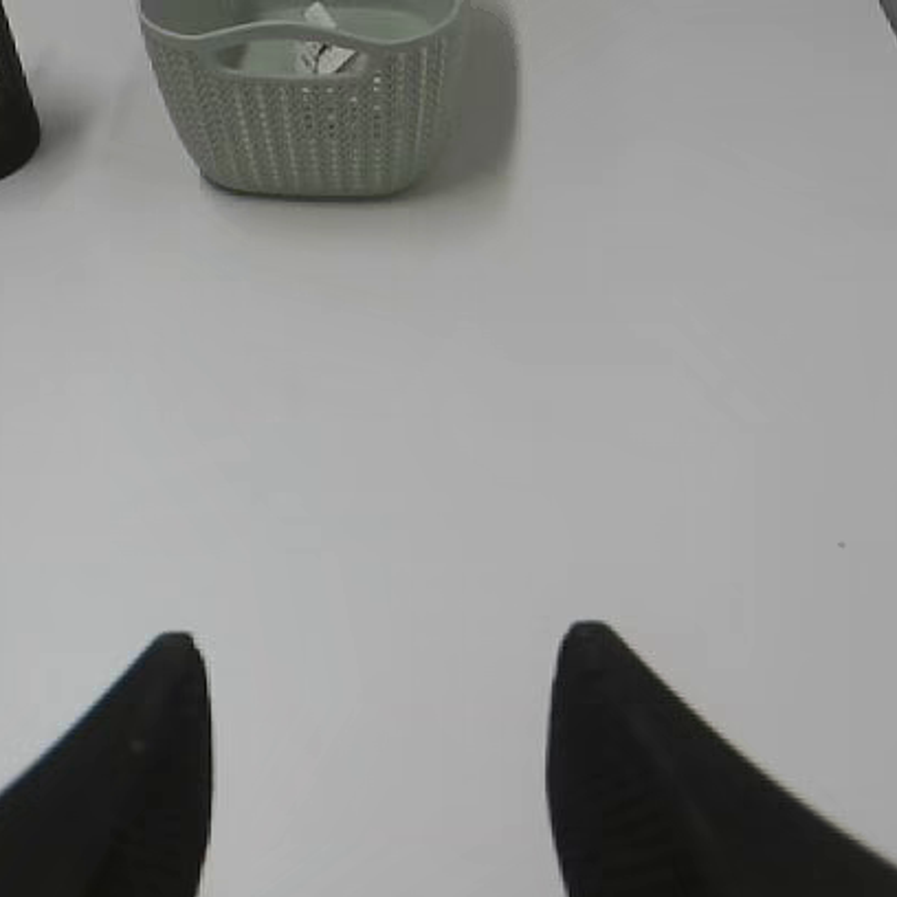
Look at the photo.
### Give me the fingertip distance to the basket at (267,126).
417 mm, roughly.

